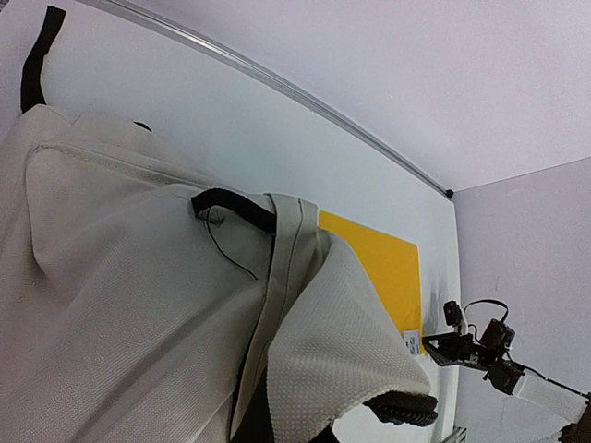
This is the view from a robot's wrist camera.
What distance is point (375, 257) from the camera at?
About 53.8 centimeters.
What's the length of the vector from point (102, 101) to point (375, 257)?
About 47.9 centimeters.
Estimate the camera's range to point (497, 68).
About 40.5 centimeters.
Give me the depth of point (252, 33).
About 40.3 centimeters.
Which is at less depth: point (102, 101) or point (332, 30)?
Point (102, 101).
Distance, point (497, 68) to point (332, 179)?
About 34.8 centimeters.
